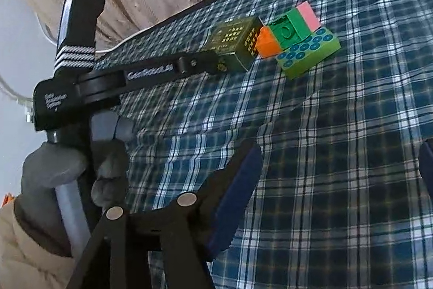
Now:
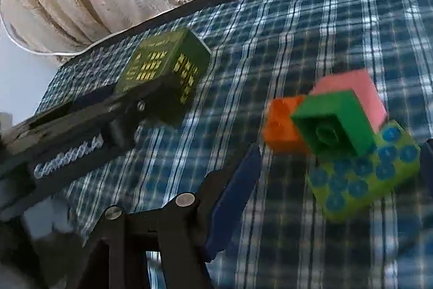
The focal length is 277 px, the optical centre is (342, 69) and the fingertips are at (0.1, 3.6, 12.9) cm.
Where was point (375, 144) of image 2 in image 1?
[312, 38]
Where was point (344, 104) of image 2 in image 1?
[293, 15]
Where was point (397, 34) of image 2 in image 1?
out of view
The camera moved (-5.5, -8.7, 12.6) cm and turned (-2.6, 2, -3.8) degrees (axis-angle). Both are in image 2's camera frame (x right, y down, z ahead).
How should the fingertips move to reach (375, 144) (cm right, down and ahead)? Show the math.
In image 1: (312, 38)
Lens distortion: small
With the camera's turn undone = (312, 38) rotated by (2.6, -2, 3.8) degrees = (305, 23)
Shift in y = 23 - 144 = -121 px
Pixels from centre = 23 - 69 = -46 px
Depth = (focal length * move down - pixels from centre * move ahead) / shift = (277 * (-8.7) - (-46) * 12.6) / (-121) = (-2409.9 - (-579.6)) / (-121) = -1830.3 / (-121) = 15.1 cm
Right of the camera ≈ 1.9 cm
Down from the camera ≈ 4.2 cm
Offset = (right, down, depth) - fingertips = (1.9, 4.2, 15.1) - (0.1, 3.6, 12.9) = (1.8, 0.6, 2.2) cm
Would the fingertips close on that exact spot? no
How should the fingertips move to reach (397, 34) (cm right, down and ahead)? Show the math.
In image 1: out of view, so can't triangulate
Depth ≈ 22.0 cm
Right of the camera ≈ 4.5 cm
Down from the camera ≈ -2.9 cm
Offset = (right, down, depth) - fingertips = (4.5, -2.9, 22.0) - (0.1, 3.6, 12.9) = (4.4, -6.5, 9.1) cm
Would the fingertips close on that exact spot? no
